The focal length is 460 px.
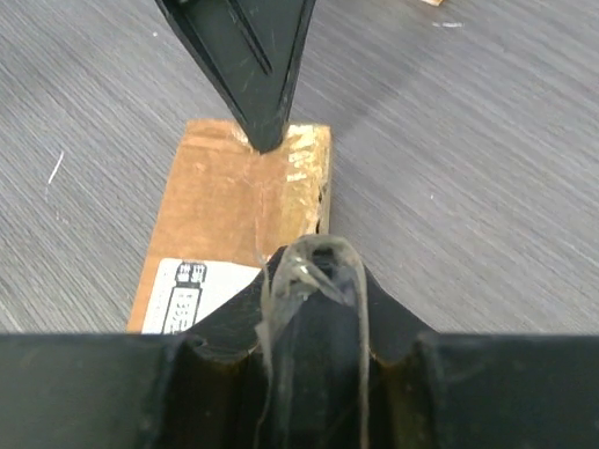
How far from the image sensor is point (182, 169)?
212 millimetres

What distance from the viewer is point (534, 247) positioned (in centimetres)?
25.6

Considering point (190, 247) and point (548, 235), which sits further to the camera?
point (548, 235)

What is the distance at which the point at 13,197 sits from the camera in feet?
0.975

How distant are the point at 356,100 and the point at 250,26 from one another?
0.445 ft

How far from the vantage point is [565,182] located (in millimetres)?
270

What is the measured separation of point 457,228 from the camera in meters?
0.264

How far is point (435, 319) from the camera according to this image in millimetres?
245

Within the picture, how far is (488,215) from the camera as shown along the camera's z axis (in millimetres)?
266

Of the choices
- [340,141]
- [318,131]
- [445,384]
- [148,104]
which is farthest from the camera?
[148,104]

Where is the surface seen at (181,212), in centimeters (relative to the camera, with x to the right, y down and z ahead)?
(-5.1, -0.5, 20.2)

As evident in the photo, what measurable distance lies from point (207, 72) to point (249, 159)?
0.141ft

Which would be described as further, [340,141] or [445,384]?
[340,141]

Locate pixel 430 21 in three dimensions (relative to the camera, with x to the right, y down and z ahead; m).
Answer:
(0.099, -0.153, 0.331)

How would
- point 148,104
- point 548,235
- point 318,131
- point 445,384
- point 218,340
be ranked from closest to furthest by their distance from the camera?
point 445,384, point 218,340, point 318,131, point 548,235, point 148,104

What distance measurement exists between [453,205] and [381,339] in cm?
21.0

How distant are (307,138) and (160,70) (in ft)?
0.564

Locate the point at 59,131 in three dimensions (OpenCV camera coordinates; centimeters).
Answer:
(-16.3, -6.4, 31.5)

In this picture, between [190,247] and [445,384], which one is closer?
[445,384]

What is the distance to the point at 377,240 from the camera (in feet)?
0.871

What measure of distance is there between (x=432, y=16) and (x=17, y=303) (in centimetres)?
33.7

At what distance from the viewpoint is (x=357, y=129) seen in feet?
0.976

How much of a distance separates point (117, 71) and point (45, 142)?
72mm
